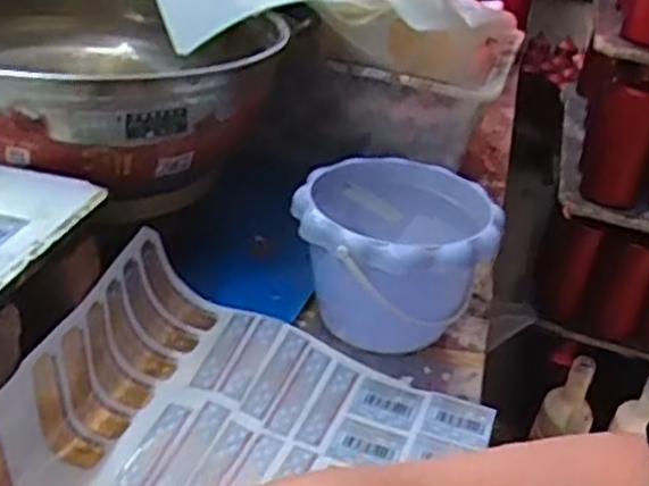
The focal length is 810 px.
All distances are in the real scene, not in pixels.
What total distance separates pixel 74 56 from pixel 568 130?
1.18 m

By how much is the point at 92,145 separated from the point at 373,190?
0.780ft

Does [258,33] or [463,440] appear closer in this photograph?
[463,440]

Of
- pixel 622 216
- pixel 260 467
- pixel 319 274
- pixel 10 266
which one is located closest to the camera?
pixel 10 266

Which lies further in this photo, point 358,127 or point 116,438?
point 358,127

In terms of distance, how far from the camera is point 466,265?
0.56 meters

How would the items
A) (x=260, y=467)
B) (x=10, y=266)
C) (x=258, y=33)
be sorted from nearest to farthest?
1. (x=10, y=266)
2. (x=260, y=467)
3. (x=258, y=33)

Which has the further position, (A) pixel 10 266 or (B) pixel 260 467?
(B) pixel 260 467

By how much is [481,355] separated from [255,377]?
0.630 feet

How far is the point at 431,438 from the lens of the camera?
0.56 meters

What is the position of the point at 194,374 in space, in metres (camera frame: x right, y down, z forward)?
(-0.092, 0.094, 0.578)

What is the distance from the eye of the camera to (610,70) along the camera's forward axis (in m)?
1.16

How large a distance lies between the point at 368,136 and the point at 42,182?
1.289 ft

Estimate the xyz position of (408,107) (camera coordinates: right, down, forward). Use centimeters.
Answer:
(8.5, -13.7, 81.4)

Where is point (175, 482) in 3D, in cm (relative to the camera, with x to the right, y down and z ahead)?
(-9.3, 14.9, 50.6)

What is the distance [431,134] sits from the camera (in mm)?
833

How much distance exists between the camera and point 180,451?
0.53 metres

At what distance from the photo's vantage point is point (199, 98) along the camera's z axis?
1.880 feet

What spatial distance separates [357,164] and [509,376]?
797 millimetres

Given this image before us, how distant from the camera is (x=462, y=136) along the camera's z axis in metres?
0.82

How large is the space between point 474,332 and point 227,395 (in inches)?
8.82

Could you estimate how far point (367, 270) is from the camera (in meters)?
0.56

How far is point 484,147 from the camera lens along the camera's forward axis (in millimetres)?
1065
